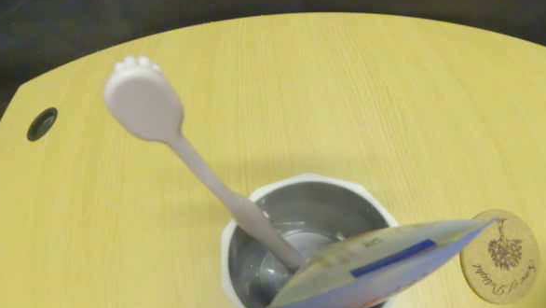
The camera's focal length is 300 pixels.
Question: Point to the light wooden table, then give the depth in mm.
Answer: (108, 261), 227 mm

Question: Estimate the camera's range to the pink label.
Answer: Pink label not visible.

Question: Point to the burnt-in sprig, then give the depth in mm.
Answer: (500, 257), 179 mm

